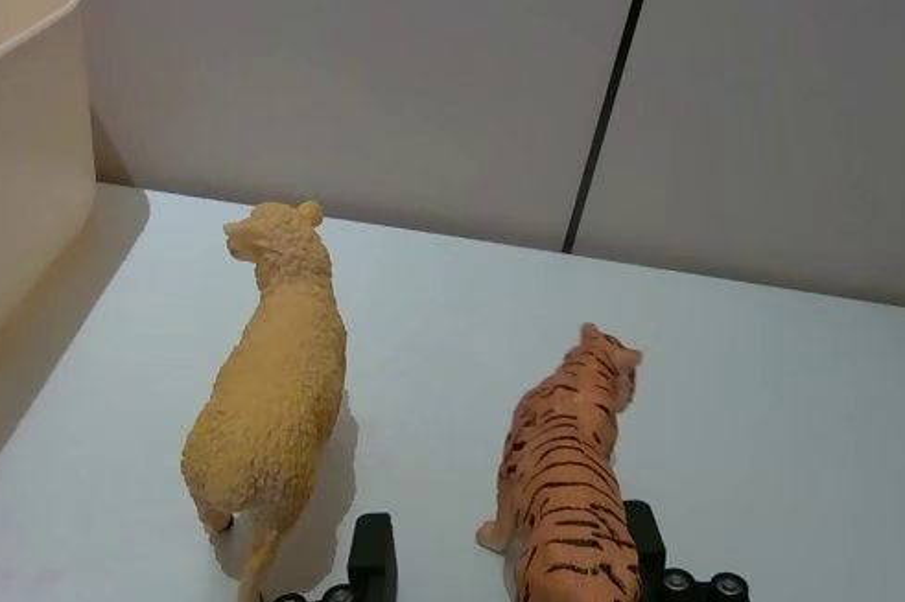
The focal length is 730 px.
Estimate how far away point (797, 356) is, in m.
0.300
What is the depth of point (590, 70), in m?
0.272
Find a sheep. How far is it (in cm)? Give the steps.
Position in the image: (268, 400)
Endpoints: (209, 398), (336, 422)
Apparent span = sqrt((336 - 209)^2 + (422 - 398)^2) = 129 px
Physical span: about 2.7 cm
Distance = focal length * physical span / apparent span = 730 * 2.7 / 129 = 15.3 cm
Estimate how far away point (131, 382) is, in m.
0.216
